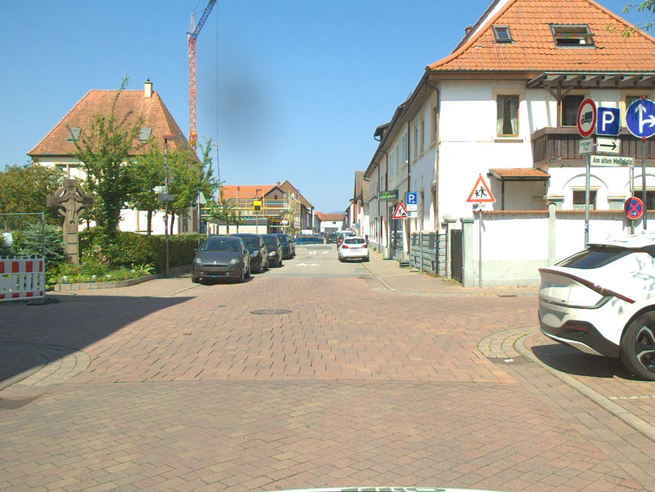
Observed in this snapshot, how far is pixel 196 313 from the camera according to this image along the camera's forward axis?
1291cm

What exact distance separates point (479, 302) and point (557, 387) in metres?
7.50

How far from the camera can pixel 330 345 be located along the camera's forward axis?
932 centimetres

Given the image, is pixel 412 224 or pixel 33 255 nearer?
pixel 33 255

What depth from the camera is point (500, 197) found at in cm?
2260

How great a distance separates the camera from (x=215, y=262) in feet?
70.3

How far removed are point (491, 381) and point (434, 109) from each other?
62.0ft

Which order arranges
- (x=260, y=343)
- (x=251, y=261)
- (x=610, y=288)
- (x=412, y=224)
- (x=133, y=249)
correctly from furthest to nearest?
1. (x=412, y=224)
2. (x=251, y=261)
3. (x=133, y=249)
4. (x=260, y=343)
5. (x=610, y=288)

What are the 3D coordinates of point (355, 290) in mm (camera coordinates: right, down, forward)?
(786, 1195, 18734)

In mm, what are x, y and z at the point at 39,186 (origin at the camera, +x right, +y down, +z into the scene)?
(-14571, -2849, 34121)

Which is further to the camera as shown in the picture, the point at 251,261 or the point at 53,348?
the point at 251,261

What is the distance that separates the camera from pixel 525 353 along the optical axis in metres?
8.89

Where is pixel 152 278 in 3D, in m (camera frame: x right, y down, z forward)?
(-5.79, 1.01, 22.27)

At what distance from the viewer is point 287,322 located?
1149 centimetres

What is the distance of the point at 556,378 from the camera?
735 centimetres

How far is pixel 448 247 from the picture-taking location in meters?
21.4

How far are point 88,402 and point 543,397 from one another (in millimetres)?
4411

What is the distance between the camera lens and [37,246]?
20.1m

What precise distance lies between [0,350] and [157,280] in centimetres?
1274

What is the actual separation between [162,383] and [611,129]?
25.3 ft

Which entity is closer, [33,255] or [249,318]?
[249,318]

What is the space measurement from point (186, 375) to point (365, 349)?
264cm

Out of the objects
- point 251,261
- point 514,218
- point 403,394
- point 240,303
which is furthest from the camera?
point 251,261
